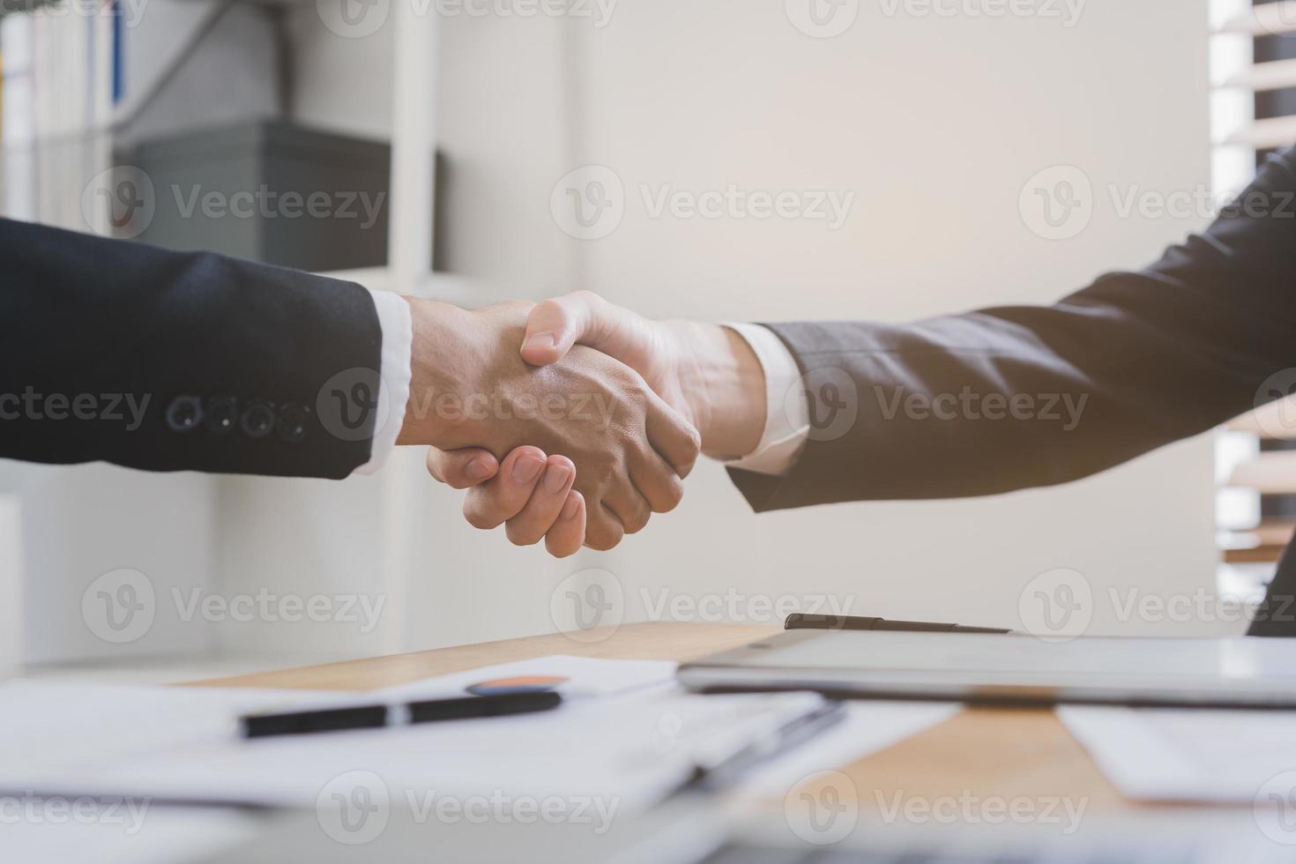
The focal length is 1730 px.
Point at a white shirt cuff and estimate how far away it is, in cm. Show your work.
Location: (391, 376)
Edges: (381, 466), (398, 294)
Span in the image = sqrt((398 - 381)^2 + (466 - 294)^2) = 173 px
Actual span ≈ 9.9 cm
Depth = focal length * actual span / span in the image = 1730 * 9.9 / 173 = 99.0 cm
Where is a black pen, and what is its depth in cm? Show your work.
Location: (394, 714)
Edges: (242, 726), (560, 698)
Span in the image = sqrt((560 - 242)^2 + (726 - 698)^2) = 319 px
Actual span ≈ 12.5 cm
Depth = focal length * actual span / span in the image = 1730 * 12.5 / 319 = 67.8 cm
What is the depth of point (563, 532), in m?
1.17
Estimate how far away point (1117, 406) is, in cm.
125.4
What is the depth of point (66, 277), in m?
0.92
